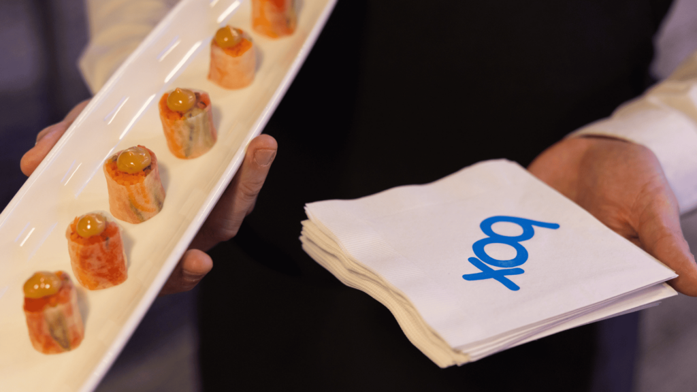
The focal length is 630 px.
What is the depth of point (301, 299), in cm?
34.9
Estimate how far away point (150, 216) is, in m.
0.29
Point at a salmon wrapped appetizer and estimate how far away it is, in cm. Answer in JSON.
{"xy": [52, 312], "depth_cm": 24.2}
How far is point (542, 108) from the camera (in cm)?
41.8
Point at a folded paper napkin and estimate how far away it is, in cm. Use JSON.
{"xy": [482, 260], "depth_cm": 28.8}
